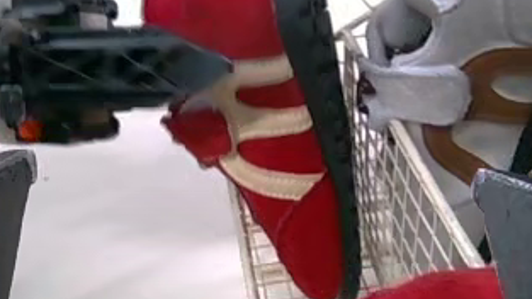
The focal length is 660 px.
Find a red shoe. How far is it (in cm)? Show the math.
Location: (271, 124)
Edges: (187, 148), (347, 116)
Apparent size = sqrt((347 - 187)^2 + (148 - 116)^2) = 163 px
Actual size ≈ 6.8 cm
Distance = focal length * actual size / apparent size = 660 * 6.8 / 163 = 27.5 cm
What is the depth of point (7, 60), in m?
0.27
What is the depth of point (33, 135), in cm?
27.9
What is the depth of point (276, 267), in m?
0.35
